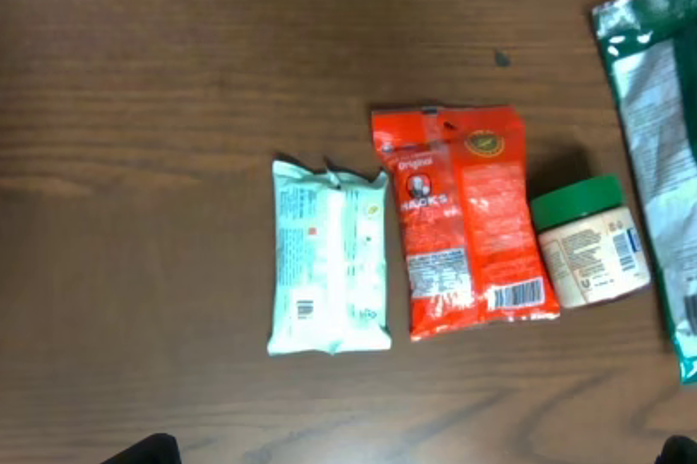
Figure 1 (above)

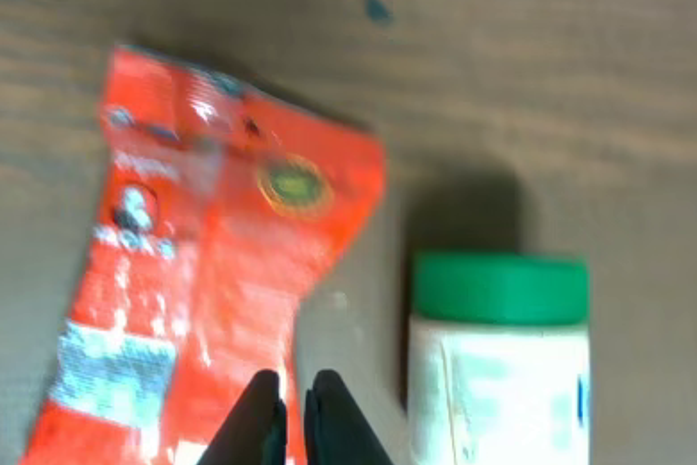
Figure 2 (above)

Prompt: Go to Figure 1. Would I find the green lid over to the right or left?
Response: right

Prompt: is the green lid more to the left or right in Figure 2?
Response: right

